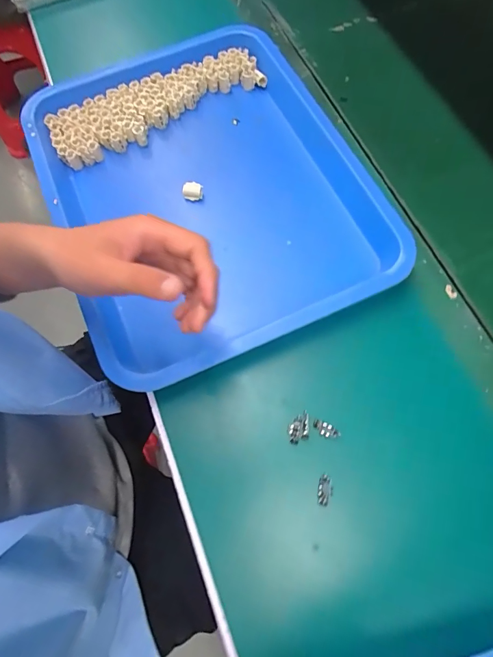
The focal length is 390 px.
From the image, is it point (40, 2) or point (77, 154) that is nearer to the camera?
point (77, 154)

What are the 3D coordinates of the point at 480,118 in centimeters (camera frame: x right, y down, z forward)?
(52.4, -47.2, 86.4)

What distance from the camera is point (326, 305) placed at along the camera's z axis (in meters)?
0.377

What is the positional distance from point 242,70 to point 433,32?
0.363 m

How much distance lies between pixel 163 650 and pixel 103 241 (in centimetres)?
49.7

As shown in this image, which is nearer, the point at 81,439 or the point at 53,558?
the point at 53,558

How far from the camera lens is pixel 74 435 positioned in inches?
16.30

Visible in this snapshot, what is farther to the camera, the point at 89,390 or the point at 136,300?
the point at 136,300

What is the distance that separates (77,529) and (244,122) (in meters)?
0.514

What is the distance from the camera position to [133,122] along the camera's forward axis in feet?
1.611

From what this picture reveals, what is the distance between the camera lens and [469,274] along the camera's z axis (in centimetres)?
44.9

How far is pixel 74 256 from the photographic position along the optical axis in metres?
0.276

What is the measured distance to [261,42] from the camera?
52.4 centimetres

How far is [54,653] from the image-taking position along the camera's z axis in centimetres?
24.9

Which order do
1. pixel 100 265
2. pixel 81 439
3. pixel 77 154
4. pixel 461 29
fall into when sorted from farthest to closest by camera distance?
1. pixel 461 29
2. pixel 77 154
3. pixel 81 439
4. pixel 100 265

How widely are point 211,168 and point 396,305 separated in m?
0.313

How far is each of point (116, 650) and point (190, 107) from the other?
2.263 ft

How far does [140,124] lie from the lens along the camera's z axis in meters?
0.487

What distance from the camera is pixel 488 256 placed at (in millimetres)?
457

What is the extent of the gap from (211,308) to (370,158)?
1.166 feet

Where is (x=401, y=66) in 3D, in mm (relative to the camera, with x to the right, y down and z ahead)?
(220, -372, 546)

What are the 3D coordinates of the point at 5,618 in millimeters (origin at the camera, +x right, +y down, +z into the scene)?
(-135, 162, 216)

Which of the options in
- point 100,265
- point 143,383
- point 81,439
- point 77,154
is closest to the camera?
point 100,265
